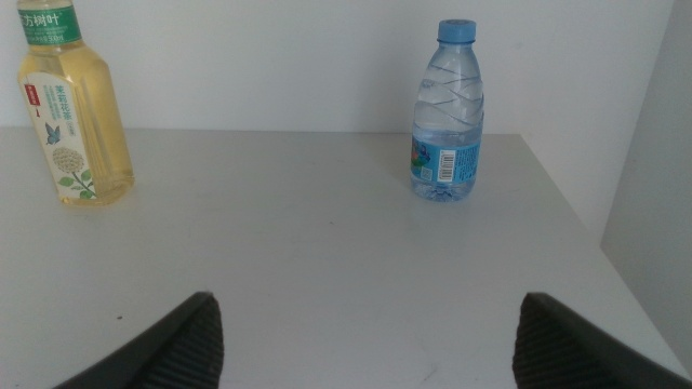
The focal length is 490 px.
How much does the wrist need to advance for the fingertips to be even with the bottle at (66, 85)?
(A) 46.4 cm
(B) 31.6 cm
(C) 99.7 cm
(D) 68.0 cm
(B) 31.6 cm
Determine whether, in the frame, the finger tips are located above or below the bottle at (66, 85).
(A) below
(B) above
(A) below
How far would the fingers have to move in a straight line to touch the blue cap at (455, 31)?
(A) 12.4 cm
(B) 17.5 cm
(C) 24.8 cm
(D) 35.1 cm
(D) 35.1 cm
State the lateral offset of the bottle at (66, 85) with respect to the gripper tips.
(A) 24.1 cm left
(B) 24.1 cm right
(A) 24.1 cm left
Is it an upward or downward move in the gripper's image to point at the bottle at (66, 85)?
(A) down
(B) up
(B) up
